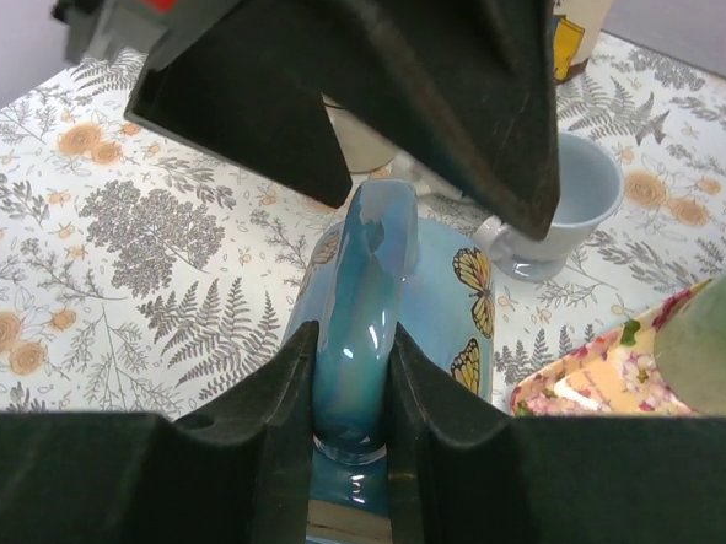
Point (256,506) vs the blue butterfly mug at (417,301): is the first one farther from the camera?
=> No
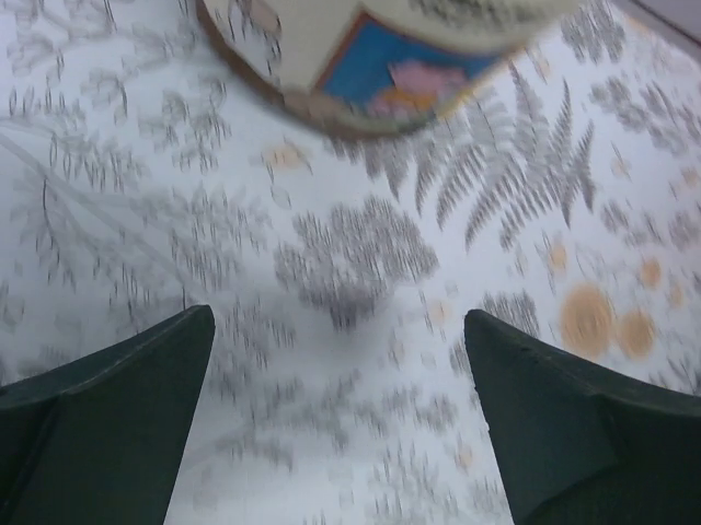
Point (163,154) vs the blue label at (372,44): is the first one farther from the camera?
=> Yes
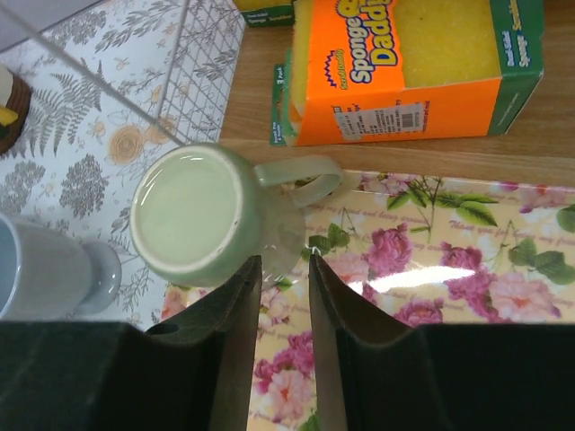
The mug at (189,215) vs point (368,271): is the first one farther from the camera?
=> No
